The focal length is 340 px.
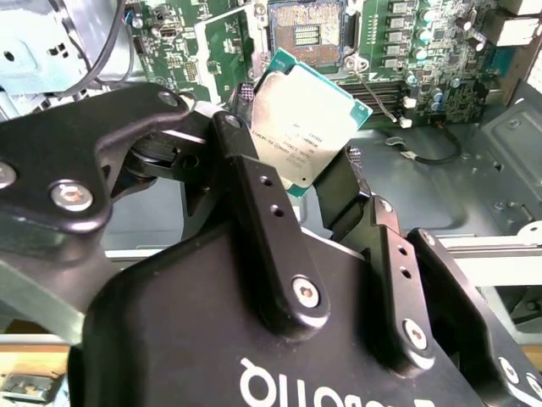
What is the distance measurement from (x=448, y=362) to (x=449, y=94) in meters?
0.282

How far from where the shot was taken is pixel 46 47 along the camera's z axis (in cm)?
20.2

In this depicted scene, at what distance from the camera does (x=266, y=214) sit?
81mm

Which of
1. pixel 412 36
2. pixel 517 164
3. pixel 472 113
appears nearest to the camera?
pixel 517 164

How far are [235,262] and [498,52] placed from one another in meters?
0.304

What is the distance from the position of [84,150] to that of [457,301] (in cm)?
11.2

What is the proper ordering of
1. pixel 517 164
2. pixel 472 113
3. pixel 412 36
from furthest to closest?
pixel 472 113 → pixel 412 36 → pixel 517 164

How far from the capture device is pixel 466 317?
100 millimetres

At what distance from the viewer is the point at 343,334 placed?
2.88 inches

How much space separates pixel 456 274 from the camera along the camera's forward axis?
0.366 feet

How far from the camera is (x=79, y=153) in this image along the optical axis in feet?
0.230

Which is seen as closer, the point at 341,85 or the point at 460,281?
the point at 460,281

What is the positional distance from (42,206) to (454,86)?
32.6cm

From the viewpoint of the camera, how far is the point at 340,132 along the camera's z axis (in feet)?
0.480

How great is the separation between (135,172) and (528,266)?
255mm

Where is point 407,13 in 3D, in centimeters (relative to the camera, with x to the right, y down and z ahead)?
(10.7, -14.5, 25.5)

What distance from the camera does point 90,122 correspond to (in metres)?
0.079

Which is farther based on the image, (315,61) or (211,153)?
(315,61)

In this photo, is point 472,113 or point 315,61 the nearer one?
point 315,61

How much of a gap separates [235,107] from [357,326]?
9.6cm

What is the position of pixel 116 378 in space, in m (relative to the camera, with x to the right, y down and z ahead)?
(-0.022, 0.026, 0.049)

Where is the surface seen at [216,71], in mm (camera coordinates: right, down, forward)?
(-46, -114, 292)

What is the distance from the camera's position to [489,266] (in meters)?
0.227
